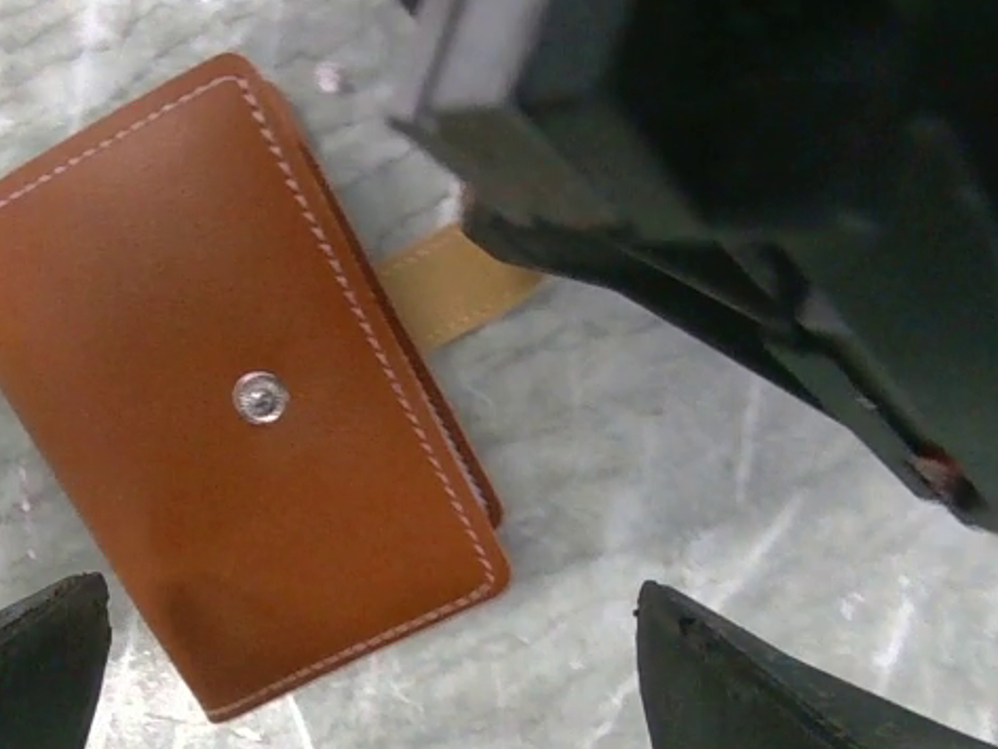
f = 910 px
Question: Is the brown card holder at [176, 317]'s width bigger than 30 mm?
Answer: yep

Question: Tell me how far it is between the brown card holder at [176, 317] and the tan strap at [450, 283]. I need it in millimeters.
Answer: approx. 60 mm

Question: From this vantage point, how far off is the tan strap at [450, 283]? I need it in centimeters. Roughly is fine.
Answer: approx. 19 cm

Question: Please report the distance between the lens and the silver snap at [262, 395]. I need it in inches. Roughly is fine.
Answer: approx. 6 in

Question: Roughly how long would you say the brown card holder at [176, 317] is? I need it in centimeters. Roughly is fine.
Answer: approx. 10 cm

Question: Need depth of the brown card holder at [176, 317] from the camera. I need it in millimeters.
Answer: approx. 156 mm

